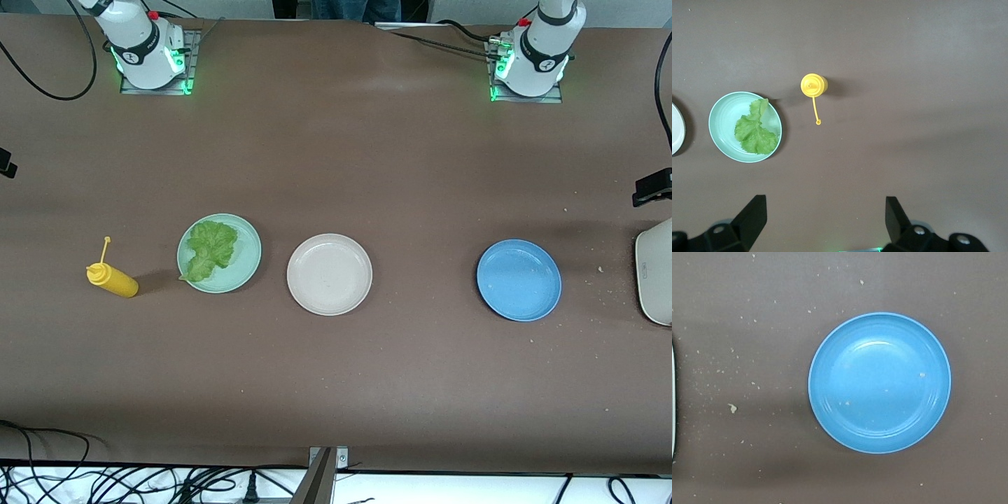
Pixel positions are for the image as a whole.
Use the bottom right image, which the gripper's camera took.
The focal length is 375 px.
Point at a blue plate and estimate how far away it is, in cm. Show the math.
Pixel: (881, 382)
Edges: (808, 382), (951, 382)
Size in the image = 951 − 808 = 143 px
Actual size ≈ 19.9 cm
Depth = focal length × actual size ÷ size in the image = 375 × 19.9 ÷ 143 = 52.2 cm
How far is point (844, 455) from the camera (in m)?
0.57
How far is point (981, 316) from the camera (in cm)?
52.3
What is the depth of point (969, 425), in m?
0.56
